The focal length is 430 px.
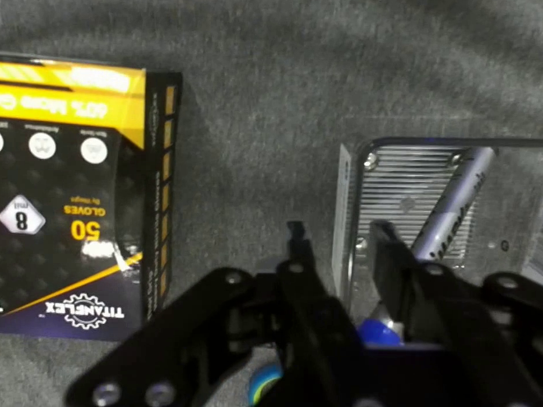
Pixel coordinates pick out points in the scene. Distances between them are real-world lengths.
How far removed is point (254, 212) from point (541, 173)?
17.0 cm

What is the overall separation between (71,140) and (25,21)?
0.278 ft

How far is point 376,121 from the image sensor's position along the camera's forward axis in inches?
9.50

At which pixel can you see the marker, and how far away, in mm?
(449, 208), 211 mm

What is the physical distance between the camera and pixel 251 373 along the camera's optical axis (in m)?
0.29

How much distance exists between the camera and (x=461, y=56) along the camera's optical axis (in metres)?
0.23

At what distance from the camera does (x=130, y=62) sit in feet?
0.74

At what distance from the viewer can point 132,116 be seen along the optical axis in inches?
7.17

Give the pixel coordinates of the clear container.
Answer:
[510,226]

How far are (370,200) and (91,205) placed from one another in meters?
0.15

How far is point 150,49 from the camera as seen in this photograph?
0.739 ft

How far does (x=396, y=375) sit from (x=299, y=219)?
0.18m

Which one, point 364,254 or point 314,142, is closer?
point 314,142

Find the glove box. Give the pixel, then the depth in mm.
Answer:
(35, 197), 189 mm

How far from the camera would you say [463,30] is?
0.23 meters

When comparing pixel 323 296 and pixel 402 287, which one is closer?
pixel 323 296

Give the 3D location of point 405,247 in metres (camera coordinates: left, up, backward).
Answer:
(-0.045, -0.015, -0.145)

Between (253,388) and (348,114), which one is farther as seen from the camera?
(253,388)

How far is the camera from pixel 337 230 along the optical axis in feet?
0.86

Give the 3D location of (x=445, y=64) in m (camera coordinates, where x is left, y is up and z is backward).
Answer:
(-0.094, 0.075, -0.232)
